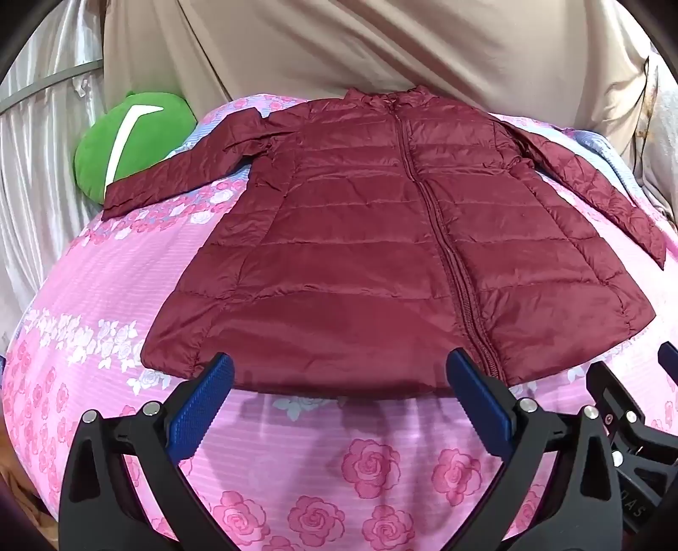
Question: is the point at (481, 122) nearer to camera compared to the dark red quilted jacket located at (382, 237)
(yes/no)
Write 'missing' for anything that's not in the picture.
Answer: No

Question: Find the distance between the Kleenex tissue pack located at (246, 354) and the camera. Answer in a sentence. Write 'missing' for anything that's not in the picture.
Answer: missing

